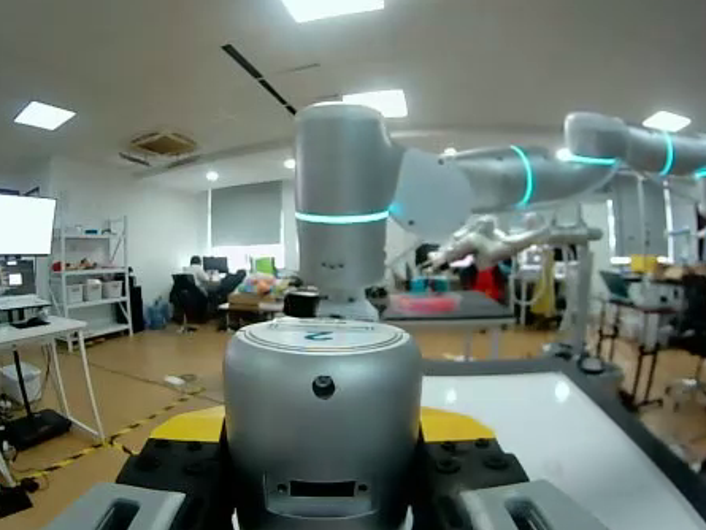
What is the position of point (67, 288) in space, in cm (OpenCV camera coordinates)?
(-353.4, 28.8, 306.3)

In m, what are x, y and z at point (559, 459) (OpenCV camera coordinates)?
(0.300, 0.274, 0.354)

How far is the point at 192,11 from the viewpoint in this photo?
1491mm

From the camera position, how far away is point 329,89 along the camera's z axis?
9.402 ft

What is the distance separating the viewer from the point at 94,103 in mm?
2217

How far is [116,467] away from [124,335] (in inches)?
136.48

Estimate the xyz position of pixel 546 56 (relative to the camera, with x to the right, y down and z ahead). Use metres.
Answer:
(1.635, -1.706, 2.039)

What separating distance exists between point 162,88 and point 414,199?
3.022 m

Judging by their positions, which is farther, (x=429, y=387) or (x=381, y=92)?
(x=381, y=92)

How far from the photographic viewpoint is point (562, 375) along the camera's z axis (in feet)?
2.198

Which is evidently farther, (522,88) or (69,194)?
(69,194)

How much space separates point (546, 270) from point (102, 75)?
514.5 cm

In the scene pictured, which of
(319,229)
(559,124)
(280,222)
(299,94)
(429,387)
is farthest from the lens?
(280,222)

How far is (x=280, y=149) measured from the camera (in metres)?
4.178

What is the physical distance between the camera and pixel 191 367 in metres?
2.967

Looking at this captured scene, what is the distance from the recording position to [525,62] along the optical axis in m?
2.196

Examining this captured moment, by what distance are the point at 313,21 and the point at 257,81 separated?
3.093 ft

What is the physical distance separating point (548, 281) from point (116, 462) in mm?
4547

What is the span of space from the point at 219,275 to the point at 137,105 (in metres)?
3.210

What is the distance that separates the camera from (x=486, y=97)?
2952 millimetres

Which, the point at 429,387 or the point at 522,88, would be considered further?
the point at 522,88

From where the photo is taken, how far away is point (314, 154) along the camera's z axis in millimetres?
303

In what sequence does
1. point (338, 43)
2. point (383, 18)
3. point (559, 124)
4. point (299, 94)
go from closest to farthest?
point (383, 18) → point (338, 43) → point (299, 94) → point (559, 124)
